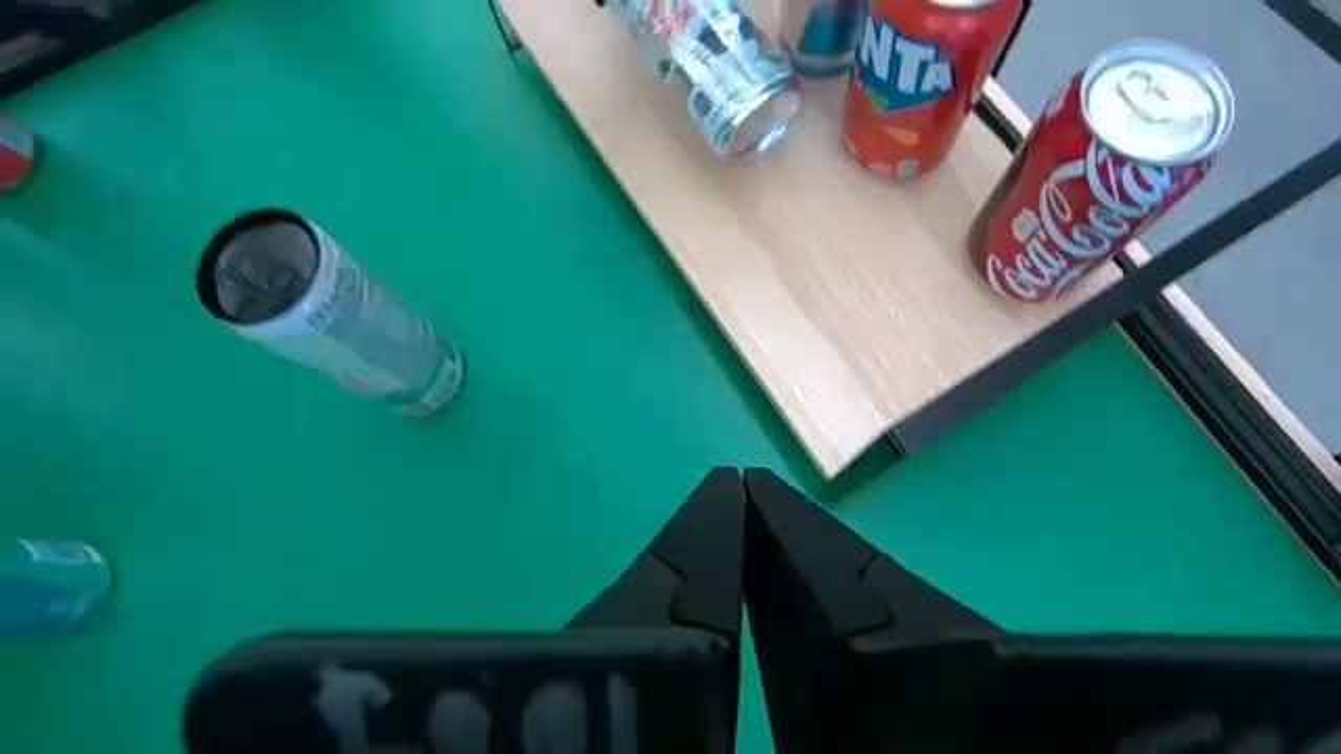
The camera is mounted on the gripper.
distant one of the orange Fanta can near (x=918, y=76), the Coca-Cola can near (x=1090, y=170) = orange Fanta can
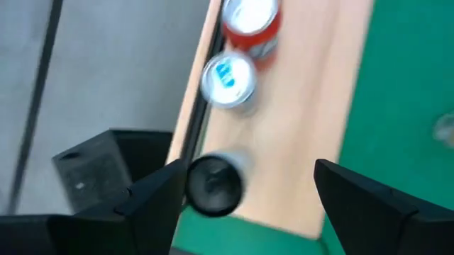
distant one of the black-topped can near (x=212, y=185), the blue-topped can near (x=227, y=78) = blue-topped can
